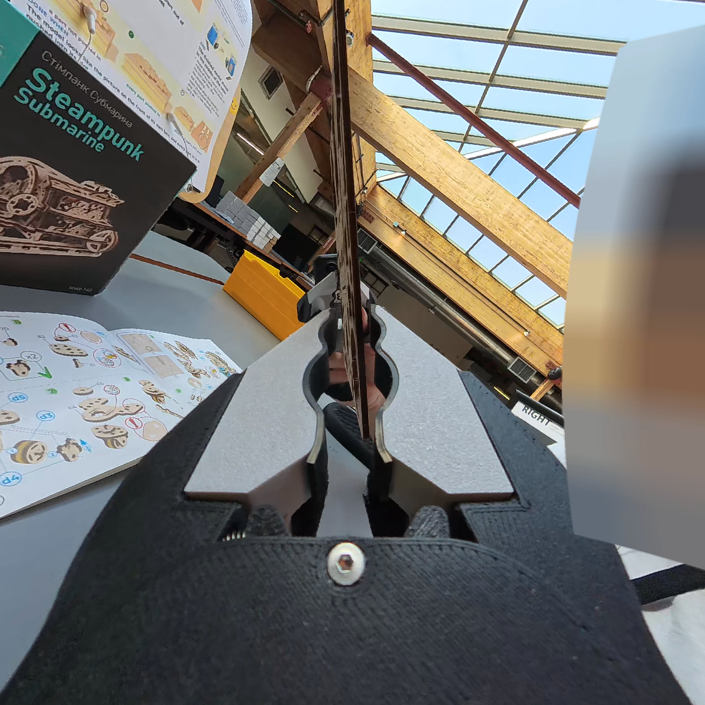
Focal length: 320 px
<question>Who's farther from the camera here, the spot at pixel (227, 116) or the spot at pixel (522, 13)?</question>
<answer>The spot at pixel (522, 13)</answer>
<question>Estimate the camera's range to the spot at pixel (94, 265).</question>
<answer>30.6cm</answer>
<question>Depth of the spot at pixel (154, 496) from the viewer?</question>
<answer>6.5cm</answer>
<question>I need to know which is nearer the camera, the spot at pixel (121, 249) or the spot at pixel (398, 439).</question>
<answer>The spot at pixel (398, 439)</answer>
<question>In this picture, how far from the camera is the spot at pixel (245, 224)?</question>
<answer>326.7cm</answer>
